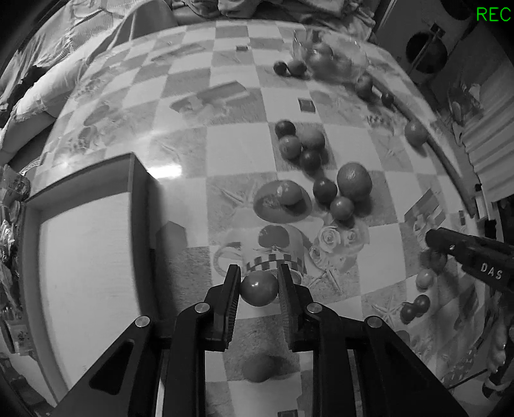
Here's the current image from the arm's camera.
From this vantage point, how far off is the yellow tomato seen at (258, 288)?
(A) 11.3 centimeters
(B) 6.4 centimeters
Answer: (A)
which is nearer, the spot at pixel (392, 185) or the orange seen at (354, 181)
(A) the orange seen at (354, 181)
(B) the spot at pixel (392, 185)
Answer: (A)
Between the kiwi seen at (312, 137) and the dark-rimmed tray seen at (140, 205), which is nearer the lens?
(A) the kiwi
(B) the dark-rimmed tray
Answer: (B)
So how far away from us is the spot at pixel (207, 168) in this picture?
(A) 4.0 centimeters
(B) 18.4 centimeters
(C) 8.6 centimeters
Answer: (B)
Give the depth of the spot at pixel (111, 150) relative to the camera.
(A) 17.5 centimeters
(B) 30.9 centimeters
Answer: (A)
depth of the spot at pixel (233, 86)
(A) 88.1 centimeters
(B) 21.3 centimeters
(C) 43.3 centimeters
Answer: (B)
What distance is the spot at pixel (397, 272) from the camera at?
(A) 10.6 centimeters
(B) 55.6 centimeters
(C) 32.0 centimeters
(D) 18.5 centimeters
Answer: (D)
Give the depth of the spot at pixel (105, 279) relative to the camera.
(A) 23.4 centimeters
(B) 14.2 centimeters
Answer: (B)
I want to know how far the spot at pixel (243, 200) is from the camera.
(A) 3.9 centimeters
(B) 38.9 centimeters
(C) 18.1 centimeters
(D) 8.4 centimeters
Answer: (C)
